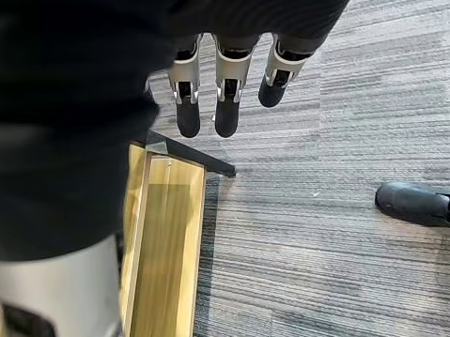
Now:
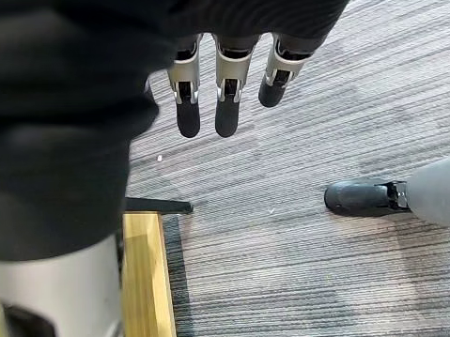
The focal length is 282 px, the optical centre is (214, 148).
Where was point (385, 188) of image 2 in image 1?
[447, 199]
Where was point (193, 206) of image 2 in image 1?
[237, 171]
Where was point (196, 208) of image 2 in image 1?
[239, 174]
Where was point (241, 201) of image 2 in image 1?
[287, 177]
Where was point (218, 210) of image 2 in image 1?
[260, 181]
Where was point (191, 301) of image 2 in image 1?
[214, 257]
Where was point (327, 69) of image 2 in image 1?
[417, 61]
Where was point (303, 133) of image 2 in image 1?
[371, 124]
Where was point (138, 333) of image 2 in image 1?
[164, 270]
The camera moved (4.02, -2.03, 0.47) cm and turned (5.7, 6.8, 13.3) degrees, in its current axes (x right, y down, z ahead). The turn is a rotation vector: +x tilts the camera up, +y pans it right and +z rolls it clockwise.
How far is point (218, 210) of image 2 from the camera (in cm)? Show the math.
In image 1: (260, 181)
Lens distortion: small
Without the rotation = (260, 181) rotated by (-5.7, -6.8, -13.3) degrees = (236, 201)
Disparity in x = 236 - 218 = 18 px
Pixels from centre = 236 - 214 = 22 px
Depth = (focal length * move right - pixels from centre * move ahead) / disparity = (282 * 4.02 - 22 * 0.47) / 18 = (1133.64 - 10.34) / 18 = 1123.3 / 18 = 62.4 cm
